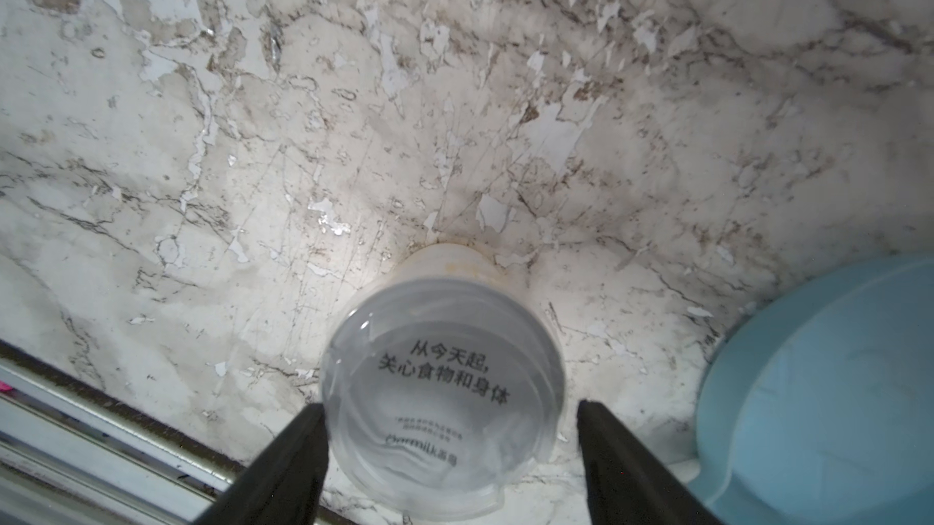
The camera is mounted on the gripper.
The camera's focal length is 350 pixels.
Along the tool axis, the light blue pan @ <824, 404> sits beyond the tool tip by 0.049 meters.
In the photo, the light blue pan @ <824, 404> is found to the right of the gripper.
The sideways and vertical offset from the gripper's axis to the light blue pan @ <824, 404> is 0.177 meters right and 0.052 meters down.
